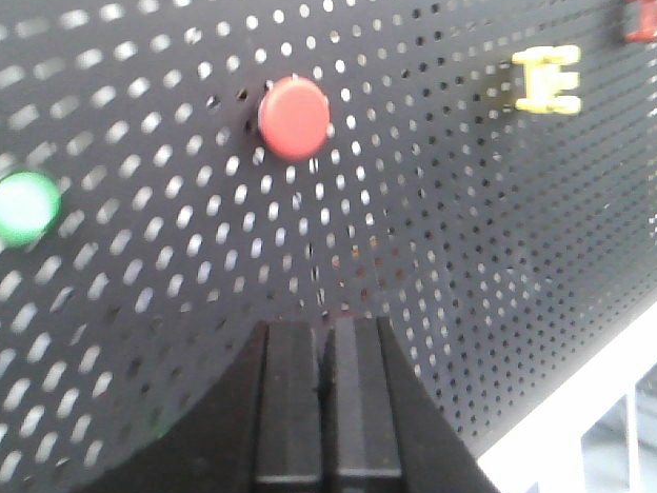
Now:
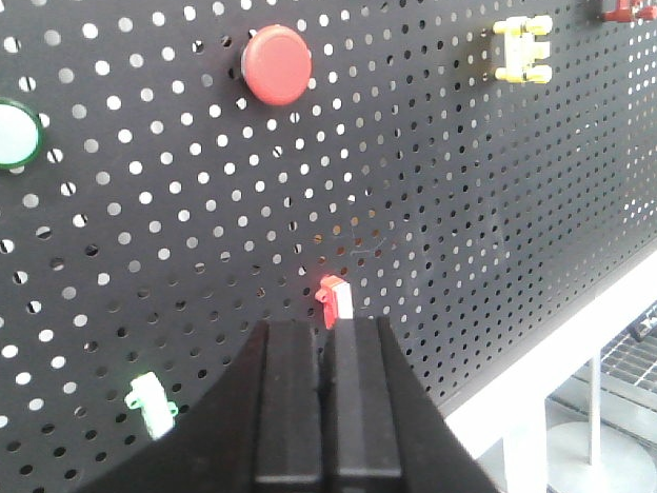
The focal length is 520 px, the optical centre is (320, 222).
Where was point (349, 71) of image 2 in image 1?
[367, 114]
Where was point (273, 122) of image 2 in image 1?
[291, 171]
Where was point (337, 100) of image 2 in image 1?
[356, 144]
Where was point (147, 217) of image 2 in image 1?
[169, 273]
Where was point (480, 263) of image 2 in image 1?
[509, 297]
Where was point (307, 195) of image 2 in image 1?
[329, 241]
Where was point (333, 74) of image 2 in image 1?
[351, 119]
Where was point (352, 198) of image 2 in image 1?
[375, 241]
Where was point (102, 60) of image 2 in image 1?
[120, 121]
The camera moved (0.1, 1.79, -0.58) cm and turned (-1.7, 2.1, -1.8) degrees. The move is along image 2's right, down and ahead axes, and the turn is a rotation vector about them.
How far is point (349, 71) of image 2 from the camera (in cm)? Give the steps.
Match in image 1: (367, 114)
Lens distortion: small
With the camera's turn undone = (367, 114) rotated by (1.7, -2.1, 1.8) degrees = (352, 99)
Parallax in y = 99 - 71 = 28 px
Pixels from centre = 99 - 222 = -123 px
Depth = (focal length * move down - pixels from centre * move ahead) / parallax = (520 * 1.79 - (-123) * (-0.58)) / 28 = (930.8 - 71.34) / 28 = 859.46 / 28 = 30.7 cm
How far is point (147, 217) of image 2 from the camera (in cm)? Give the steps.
Match in image 1: (169, 273)
Lens distortion: small
With the camera's turn undone = (169, 273) rotated by (1.7, -2.1, 1.8) degrees = (147, 253)
Parallax in y = 253 - 217 = 36 px
Pixels from centre = 253 - 222 = 31 px
Depth = (focal length * move down - pixels from centre * move ahead) / parallax = (520 * 1.79 - 31 * (-0.58)) / 36 = (930.8 - (-17.98)) / 36 = 948.78 / 36 = 26.4 cm
